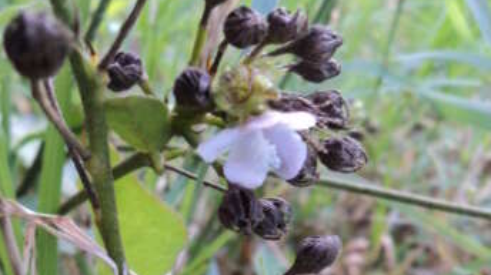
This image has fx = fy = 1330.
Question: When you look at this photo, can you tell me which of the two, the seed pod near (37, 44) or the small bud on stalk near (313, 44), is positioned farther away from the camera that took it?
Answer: the small bud on stalk

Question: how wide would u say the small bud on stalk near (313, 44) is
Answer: approx. 0.5 cm

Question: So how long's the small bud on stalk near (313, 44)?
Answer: approx. 1.1 cm

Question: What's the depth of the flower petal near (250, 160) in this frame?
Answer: approx. 18.8 cm

